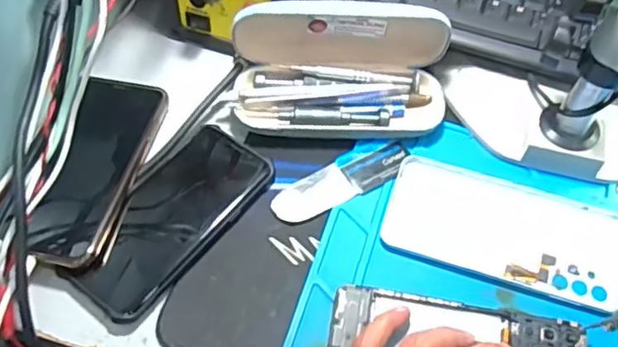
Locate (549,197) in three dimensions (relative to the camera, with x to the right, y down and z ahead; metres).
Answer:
(0.174, 0.017, 0.434)

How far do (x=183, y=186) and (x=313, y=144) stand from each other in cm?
16.1

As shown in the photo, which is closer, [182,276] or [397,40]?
[182,276]

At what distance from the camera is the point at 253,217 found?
0.427m

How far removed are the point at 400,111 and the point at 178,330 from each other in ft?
0.755

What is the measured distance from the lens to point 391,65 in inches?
18.95

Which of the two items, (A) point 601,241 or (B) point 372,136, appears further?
(B) point 372,136

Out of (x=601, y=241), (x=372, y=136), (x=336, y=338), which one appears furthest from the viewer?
(x=372, y=136)

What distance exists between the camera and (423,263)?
1.356 ft

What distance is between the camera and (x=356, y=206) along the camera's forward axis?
434 mm

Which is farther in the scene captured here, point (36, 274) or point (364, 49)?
point (364, 49)

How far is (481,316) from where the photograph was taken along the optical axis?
383mm

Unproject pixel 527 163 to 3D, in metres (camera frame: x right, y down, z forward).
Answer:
(0.163, -0.007, 0.449)

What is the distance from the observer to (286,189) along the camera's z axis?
1.448ft

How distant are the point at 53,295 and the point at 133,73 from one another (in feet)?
0.631

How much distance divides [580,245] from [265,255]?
0.218 m

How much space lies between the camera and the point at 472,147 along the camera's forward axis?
0.467m

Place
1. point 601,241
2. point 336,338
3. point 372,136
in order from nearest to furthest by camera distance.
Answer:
1. point 336,338
2. point 601,241
3. point 372,136

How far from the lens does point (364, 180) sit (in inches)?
17.51

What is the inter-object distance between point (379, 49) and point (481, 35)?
0.078 metres

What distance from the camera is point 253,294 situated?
398 mm

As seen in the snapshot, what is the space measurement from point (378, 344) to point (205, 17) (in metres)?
0.295

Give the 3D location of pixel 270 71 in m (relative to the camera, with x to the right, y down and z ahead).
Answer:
(-0.030, -0.079, 0.472)
